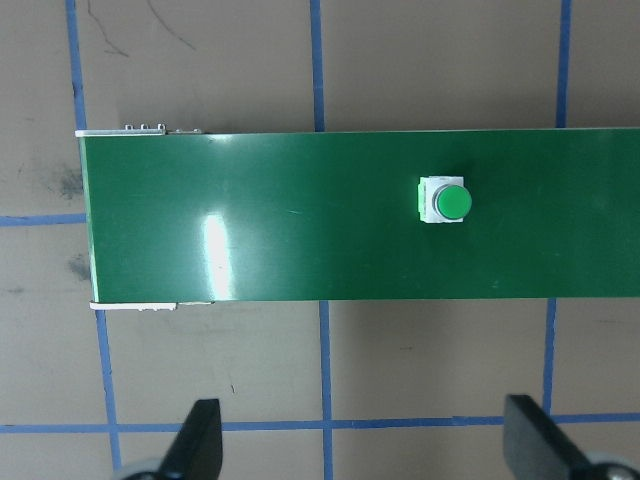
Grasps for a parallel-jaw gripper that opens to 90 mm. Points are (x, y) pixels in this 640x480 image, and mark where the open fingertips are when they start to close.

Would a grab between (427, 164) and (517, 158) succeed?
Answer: No

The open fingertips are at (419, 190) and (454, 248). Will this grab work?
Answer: No

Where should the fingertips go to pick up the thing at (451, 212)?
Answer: [[396, 201], [485, 194]]

